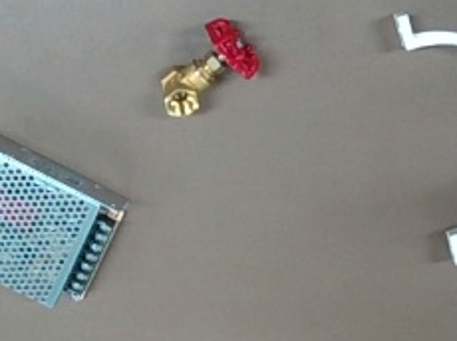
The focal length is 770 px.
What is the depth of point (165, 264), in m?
0.64
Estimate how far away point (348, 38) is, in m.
0.58
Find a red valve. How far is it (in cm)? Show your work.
Location: (235, 52)
Edges: (212, 21), (254, 75)
Apparent size = √((254 − 212)² + (75 − 21)²) = 68 px
Physical size ≈ 4.8 cm
Distance from the camera = focal length × physical size ÷ apparent size = 770 × 4.8 ÷ 68 = 54.4 cm
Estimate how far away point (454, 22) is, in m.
0.58
